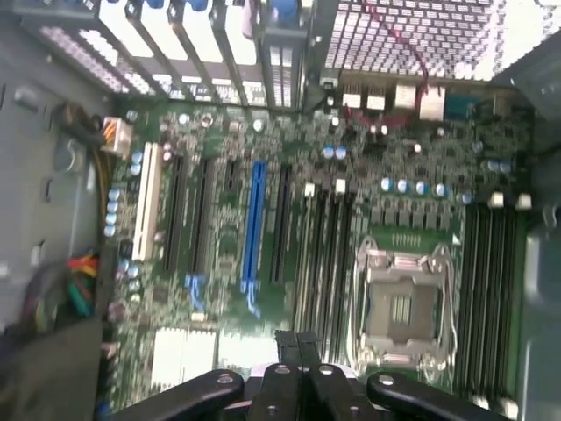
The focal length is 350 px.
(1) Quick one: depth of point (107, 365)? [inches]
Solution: 10.2 inches
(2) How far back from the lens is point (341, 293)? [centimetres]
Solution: 25.9 centimetres
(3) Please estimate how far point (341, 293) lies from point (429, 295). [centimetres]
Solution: 6.6 centimetres
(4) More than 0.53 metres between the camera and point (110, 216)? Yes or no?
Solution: no
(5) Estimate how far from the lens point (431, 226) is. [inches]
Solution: 10.1 inches
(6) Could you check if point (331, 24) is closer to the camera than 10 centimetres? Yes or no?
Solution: no
